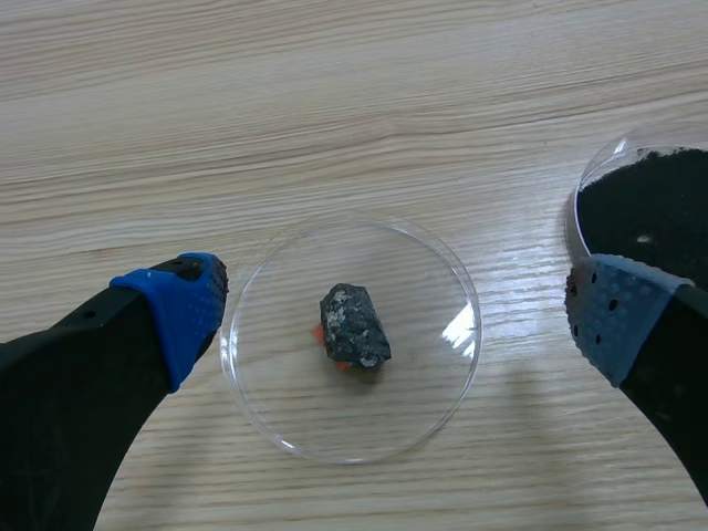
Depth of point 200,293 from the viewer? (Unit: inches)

3.9 in

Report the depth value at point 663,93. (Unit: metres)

0.189 m

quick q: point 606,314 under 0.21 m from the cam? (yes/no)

yes

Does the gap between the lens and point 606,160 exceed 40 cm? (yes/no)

no

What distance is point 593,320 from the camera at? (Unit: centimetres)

10.1 cm

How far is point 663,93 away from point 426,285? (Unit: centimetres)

13.9 cm

